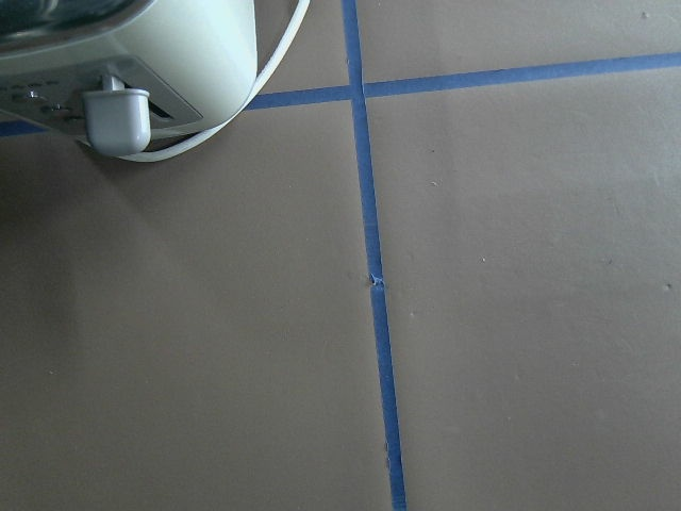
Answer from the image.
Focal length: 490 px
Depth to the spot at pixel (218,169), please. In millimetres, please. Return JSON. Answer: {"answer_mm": 337}
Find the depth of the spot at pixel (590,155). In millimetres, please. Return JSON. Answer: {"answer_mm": 337}
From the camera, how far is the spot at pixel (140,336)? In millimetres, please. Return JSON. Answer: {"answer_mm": 340}
